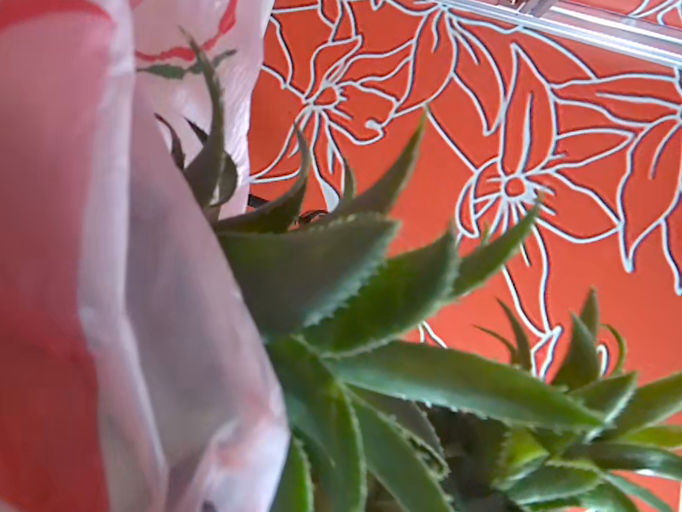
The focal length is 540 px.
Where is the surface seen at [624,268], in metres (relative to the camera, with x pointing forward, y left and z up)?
(0.887, -0.362, -0.010)

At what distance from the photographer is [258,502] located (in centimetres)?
8.4

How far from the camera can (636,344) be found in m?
0.888

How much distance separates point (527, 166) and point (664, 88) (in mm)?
196

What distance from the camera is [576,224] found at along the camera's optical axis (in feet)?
2.902

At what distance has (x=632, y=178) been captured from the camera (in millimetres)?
887

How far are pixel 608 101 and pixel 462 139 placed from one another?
7.58 inches

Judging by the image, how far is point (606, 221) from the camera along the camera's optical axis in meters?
0.886

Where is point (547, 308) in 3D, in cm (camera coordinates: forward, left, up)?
(88.3, -26.8, -6.3)

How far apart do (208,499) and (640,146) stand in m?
0.922

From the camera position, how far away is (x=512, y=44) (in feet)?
2.876

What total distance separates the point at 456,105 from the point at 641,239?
0.294 meters

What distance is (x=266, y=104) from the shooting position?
868mm

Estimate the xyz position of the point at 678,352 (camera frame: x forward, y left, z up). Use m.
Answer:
(0.891, -0.420, -0.113)

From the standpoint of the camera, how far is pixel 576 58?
881 mm

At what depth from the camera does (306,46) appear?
868mm
